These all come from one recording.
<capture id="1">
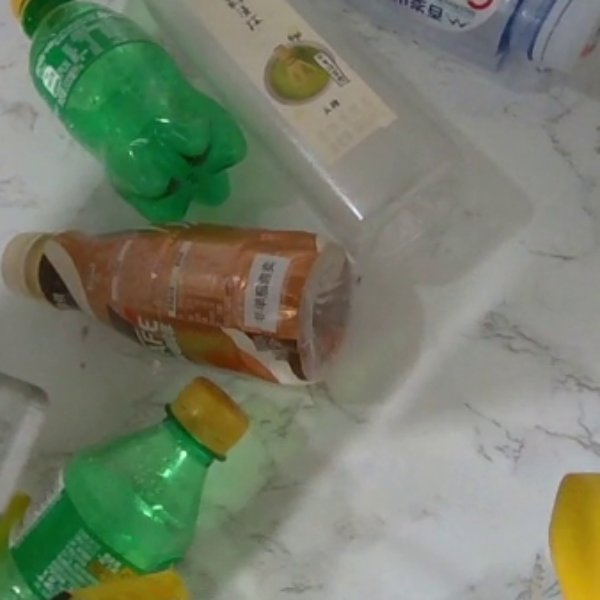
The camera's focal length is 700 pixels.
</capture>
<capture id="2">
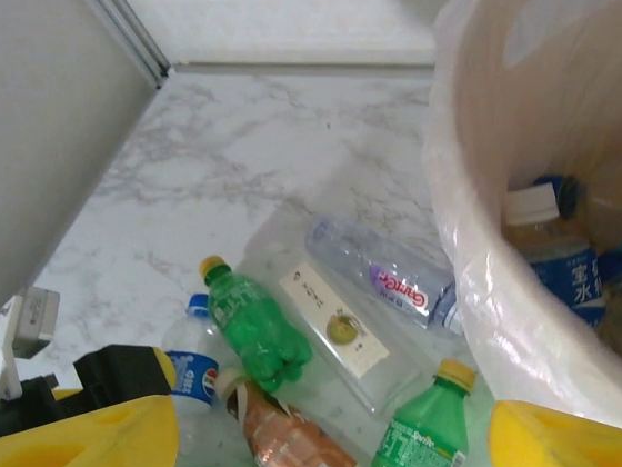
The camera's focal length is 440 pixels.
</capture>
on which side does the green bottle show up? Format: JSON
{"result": "right"}
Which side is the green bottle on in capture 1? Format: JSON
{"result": "left"}
